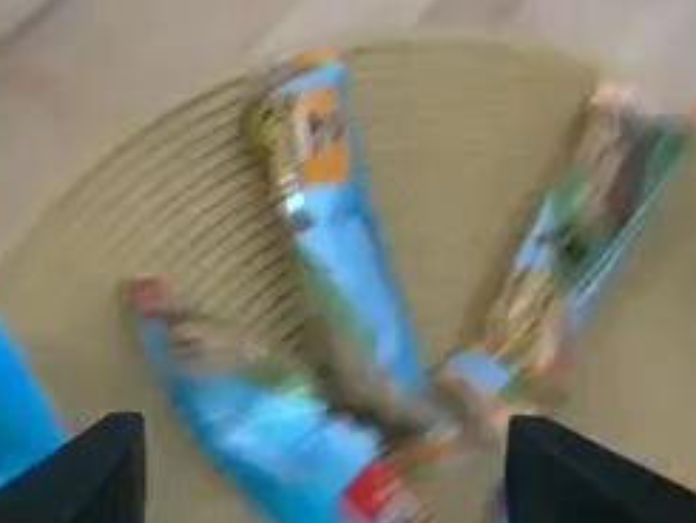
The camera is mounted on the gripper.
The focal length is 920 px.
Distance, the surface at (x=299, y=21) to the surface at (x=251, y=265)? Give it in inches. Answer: The direct distance between the surface at (x=299, y=21) and the surface at (x=251, y=265) works out to 3.4 in.
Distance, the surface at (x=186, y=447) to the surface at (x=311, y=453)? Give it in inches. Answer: The direct distance between the surface at (x=186, y=447) and the surface at (x=311, y=453) works out to 1.5 in.
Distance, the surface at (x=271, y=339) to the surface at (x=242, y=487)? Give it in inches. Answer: The direct distance between the surface at (x=271, y=339) and the surface at (x=242, y=487) works out to 1.8 in.
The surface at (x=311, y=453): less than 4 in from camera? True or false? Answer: false
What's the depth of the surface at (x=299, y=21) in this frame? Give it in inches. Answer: The distance between the lens and the surface at (x=299, y=21) is 12.2 in.
